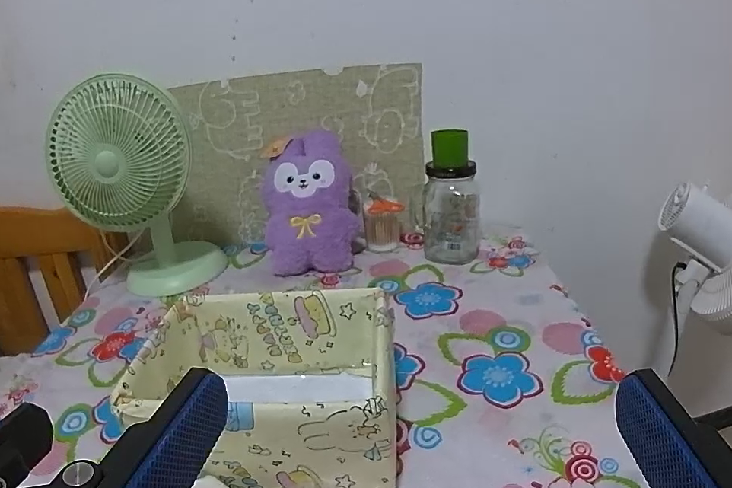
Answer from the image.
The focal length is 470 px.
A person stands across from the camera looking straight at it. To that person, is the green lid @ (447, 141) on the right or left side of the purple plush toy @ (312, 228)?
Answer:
Left.
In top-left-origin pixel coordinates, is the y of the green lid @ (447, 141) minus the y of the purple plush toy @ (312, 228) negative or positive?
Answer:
Negative.
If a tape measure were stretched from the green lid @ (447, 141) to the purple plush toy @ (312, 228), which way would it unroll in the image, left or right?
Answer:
Left.
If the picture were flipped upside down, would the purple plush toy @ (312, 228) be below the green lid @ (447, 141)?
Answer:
No.
